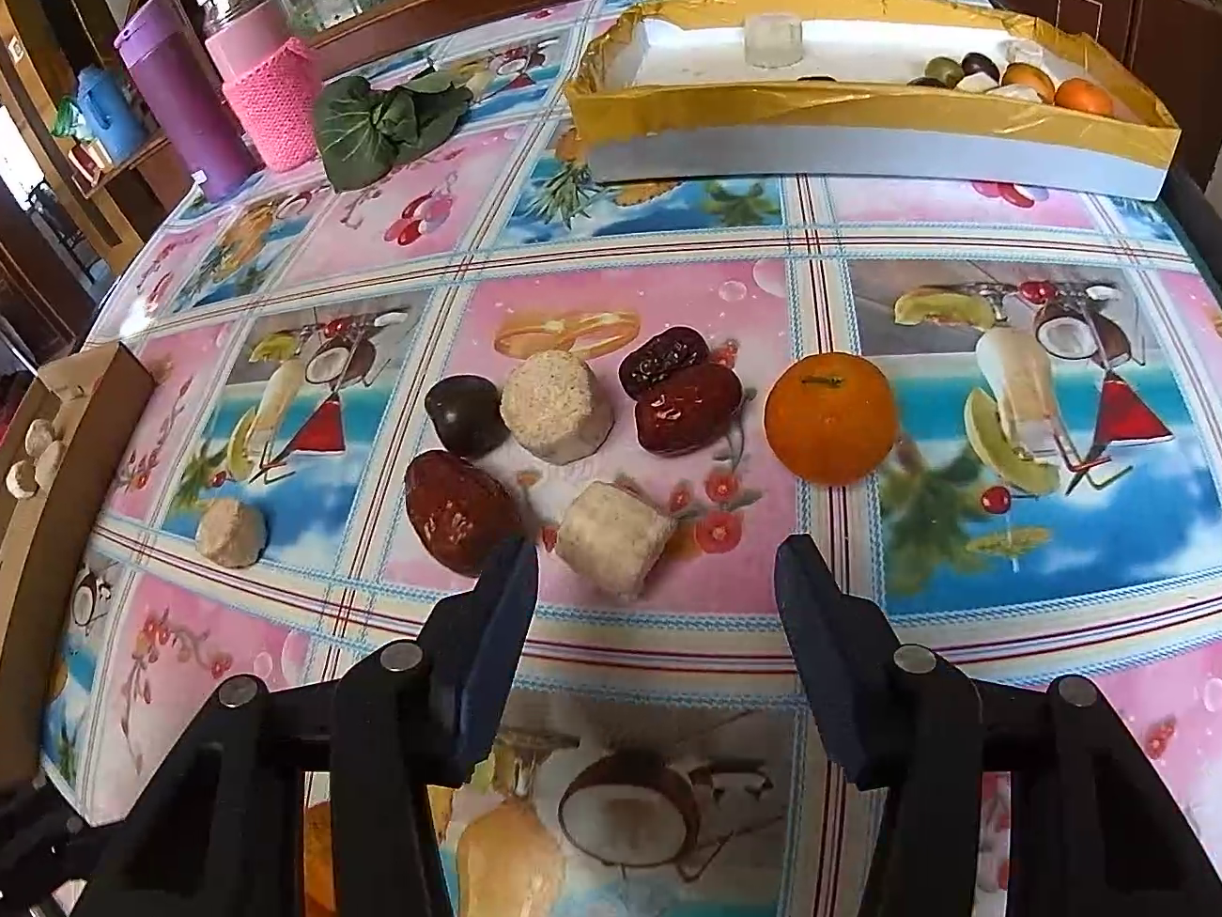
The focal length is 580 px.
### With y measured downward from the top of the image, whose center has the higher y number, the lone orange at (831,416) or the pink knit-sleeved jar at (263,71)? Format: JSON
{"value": "the lone orange"}

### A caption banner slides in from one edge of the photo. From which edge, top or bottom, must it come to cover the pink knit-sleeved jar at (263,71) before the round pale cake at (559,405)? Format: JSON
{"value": "top"}

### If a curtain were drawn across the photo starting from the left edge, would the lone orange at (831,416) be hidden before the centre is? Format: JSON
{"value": "no"}

